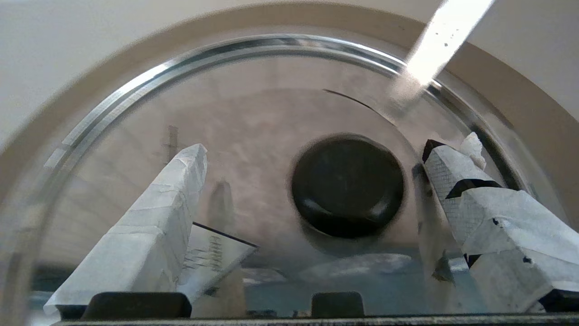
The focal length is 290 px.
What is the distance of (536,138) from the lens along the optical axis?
142 mm

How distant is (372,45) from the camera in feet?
0.56

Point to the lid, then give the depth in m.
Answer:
(253,122), 0.160 m

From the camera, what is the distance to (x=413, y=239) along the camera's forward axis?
0.418 ft

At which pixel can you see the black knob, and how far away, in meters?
(347, 185), 0.113 meters

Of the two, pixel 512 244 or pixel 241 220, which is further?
pixel 241 220

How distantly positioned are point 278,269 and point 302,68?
11.5cm

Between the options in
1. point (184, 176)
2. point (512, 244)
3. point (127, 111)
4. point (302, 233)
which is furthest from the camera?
point (127, 111)

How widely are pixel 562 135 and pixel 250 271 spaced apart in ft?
0.54

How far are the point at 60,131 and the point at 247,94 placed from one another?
0.10m

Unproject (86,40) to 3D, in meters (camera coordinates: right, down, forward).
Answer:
(-0.141, -0.085, 0.198)

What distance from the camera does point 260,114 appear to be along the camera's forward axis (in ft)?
0.53

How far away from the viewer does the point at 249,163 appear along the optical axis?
0.485ft

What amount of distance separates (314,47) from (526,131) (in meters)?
0.12

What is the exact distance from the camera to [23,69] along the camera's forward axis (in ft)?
0.63

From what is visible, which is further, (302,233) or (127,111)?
(127,111)

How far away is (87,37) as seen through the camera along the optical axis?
7.88 inches

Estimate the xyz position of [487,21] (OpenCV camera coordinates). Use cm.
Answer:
(12.5, -9.1, 18.3)

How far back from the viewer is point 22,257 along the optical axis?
12.9cm
